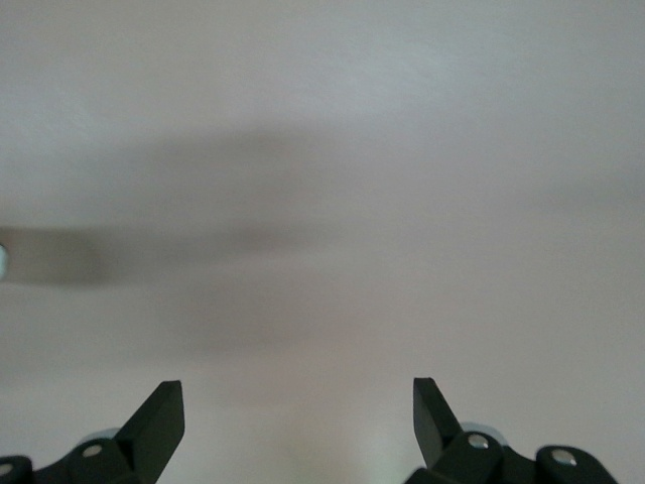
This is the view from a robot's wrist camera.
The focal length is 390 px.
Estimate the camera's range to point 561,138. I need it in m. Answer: 0.457 metres
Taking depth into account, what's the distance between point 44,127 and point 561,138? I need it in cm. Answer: 60.0 centimetres
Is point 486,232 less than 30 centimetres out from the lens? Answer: No
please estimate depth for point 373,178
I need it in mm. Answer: 468 millimetres
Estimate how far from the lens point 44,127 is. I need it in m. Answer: 0.440 metres
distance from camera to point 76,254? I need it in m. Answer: 0.492 metres
